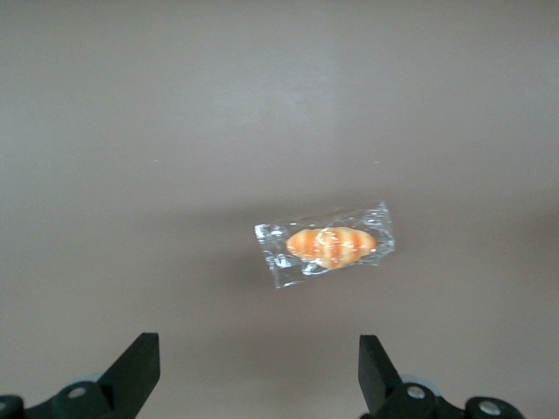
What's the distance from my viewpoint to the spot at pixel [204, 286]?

54.9 cm

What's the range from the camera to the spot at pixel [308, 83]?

49.2 cm

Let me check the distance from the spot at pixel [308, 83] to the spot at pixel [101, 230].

38.9 cm

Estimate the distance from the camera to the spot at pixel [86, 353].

57.1 cm

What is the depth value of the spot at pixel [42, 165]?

51.0 cm

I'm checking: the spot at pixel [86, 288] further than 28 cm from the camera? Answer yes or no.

yes

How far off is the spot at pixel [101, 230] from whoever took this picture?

53.0 cm

